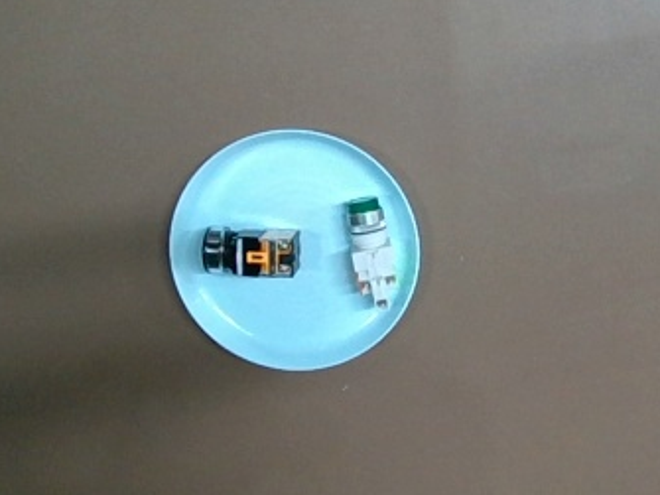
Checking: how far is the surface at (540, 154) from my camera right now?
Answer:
Approximately 0.560 metres.
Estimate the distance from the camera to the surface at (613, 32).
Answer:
Its depth is about 0.535 metres.
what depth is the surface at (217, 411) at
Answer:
0.627 metres, roughly.
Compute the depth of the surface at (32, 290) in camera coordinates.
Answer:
0.614 metres.
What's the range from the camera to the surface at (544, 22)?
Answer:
That's 0.538 metres.
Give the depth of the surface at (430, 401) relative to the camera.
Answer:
Depth: 0.613 metres.
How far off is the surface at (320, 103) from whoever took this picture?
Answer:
The camera is 0.564 metres from the surface at (320, 103).
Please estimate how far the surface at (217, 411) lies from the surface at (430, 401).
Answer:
About 0.171 metres, straight-line.
